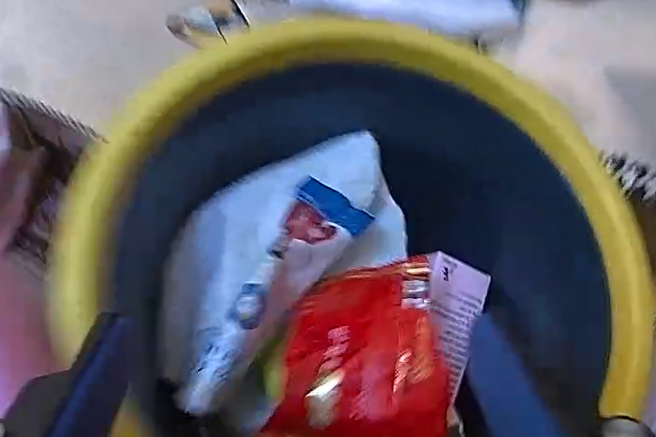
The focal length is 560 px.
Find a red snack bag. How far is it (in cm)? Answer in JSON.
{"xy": [363, 365], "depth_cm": 21.4}
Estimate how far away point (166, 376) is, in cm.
25.3
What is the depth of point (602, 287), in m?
0.218
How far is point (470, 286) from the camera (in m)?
0.295
